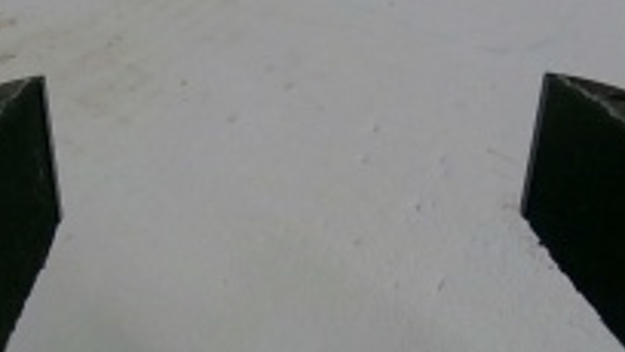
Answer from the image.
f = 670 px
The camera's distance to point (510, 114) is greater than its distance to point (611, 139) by 0.177m.
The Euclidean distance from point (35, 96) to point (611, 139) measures 0.088m.
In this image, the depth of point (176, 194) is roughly 0.229m.
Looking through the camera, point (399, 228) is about 0.226m away.
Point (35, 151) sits 0.103m from the camera.
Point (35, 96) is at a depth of 0.106m.
